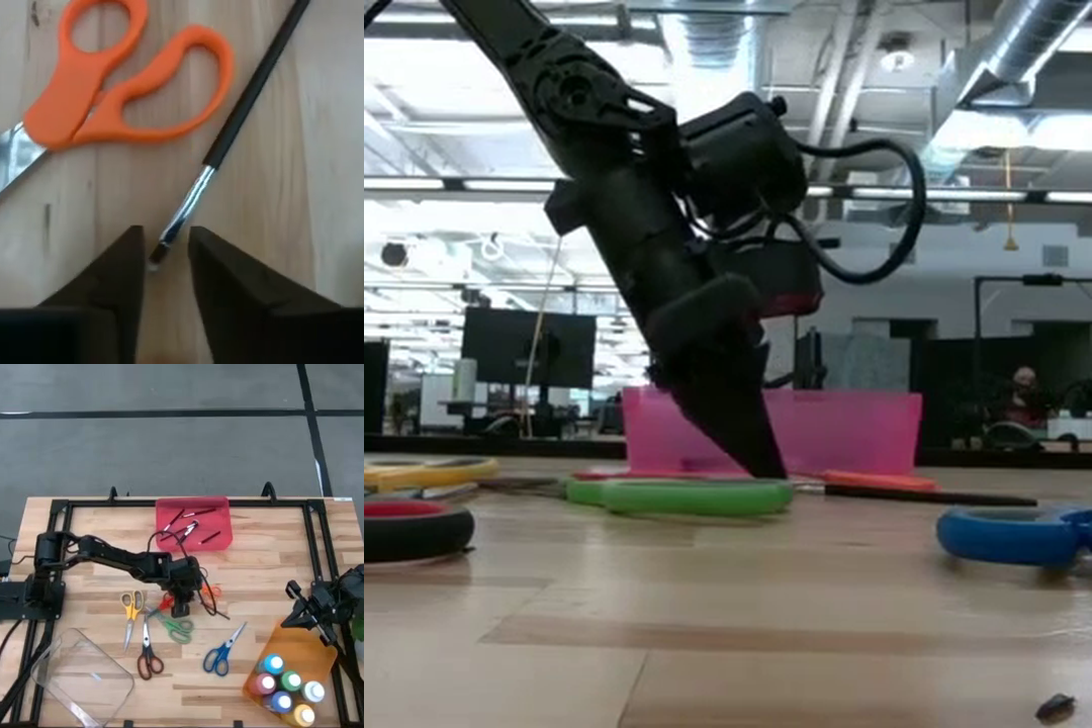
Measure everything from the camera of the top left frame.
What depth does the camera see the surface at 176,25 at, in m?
about 0.103 m
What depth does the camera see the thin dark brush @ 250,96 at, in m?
about 0.095 m
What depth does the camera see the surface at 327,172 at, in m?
about 0.099 m
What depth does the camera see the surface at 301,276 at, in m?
about 0.092 m
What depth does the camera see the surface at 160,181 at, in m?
about 0.088 m
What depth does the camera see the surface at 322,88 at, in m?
about 0.103 m
